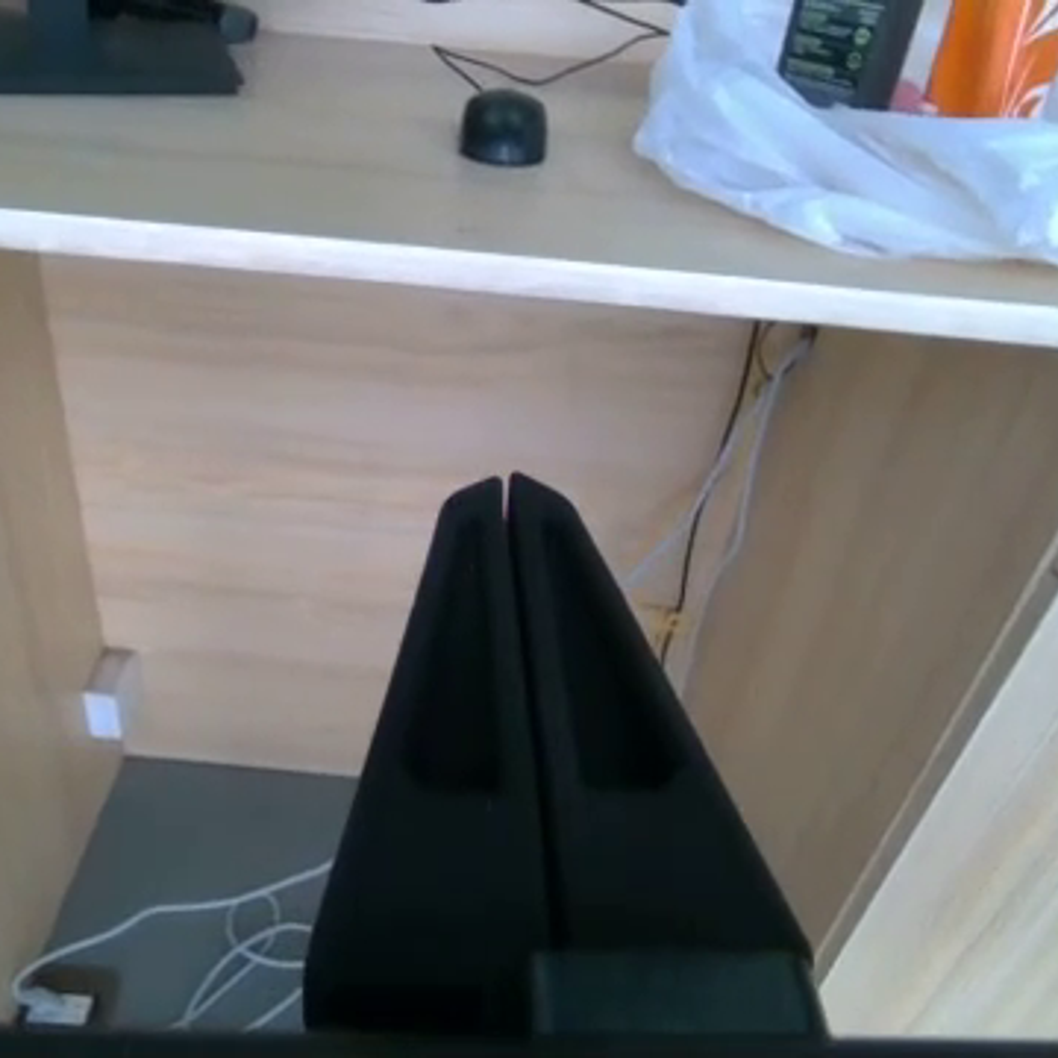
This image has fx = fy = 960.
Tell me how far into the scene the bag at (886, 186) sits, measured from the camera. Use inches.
18.2 inches
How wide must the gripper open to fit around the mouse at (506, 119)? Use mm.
50 millimeters
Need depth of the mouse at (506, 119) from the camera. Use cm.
56.5 centimeters
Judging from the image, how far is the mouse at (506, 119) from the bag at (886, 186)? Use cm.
21.9 centimeters
